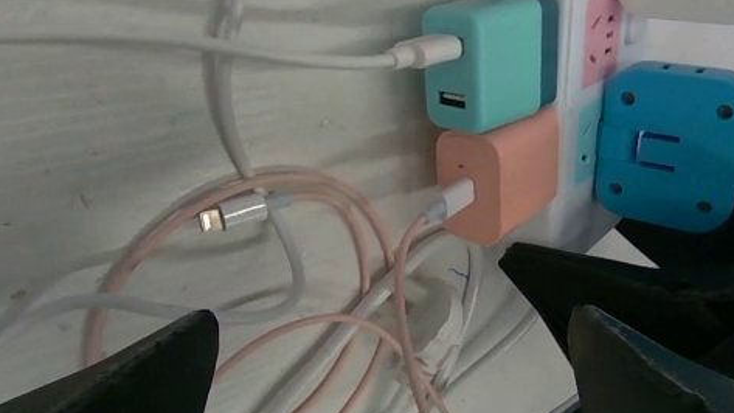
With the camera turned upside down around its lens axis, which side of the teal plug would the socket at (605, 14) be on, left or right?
left

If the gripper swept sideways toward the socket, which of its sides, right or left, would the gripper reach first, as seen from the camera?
left

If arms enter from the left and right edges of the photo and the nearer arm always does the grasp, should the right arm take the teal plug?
yes

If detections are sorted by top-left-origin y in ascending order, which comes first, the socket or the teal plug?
the socket

